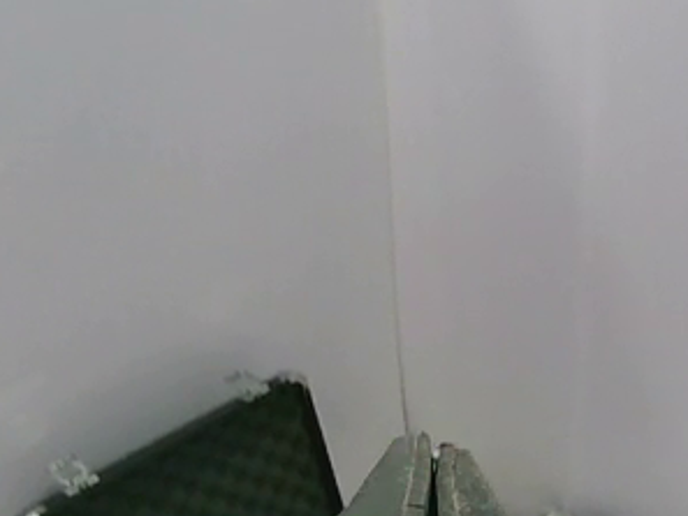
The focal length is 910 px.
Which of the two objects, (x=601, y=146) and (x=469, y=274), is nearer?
(x=601, y=146)

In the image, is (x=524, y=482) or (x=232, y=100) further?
(x=524, y=482)

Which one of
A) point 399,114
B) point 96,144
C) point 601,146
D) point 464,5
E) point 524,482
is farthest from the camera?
point 524,482

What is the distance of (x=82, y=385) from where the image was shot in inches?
30.58

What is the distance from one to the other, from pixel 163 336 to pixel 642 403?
1.502 ft

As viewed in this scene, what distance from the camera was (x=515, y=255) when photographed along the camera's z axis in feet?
2.970

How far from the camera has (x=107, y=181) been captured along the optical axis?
0.757 metres

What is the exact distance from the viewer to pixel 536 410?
3.150 ft

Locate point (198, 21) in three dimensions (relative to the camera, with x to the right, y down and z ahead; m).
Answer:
(-0.117, -0.191, 0.784)

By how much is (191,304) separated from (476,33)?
358 millimetres

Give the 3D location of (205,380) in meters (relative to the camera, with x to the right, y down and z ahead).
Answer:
(-0.130, 0.117, 0.871)

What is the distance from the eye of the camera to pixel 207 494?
2.738 feet

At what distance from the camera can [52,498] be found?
744 millimetres

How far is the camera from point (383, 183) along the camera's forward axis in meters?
0.987

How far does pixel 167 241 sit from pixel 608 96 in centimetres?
39.7

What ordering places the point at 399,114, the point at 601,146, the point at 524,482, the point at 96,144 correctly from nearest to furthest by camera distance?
the point at 96,144 → the point at 601,146 → the point at 399,114 → the point at 524,482

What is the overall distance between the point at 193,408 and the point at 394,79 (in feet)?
1.249

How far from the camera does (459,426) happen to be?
1.050 m

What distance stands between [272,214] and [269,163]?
4.8cm

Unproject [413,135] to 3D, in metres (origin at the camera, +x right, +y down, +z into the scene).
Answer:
(0.073, -0.123, 0.944)

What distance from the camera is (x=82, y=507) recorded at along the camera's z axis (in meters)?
0.753

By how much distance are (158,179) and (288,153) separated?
0.465ft

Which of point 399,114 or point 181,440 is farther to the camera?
point 399,114
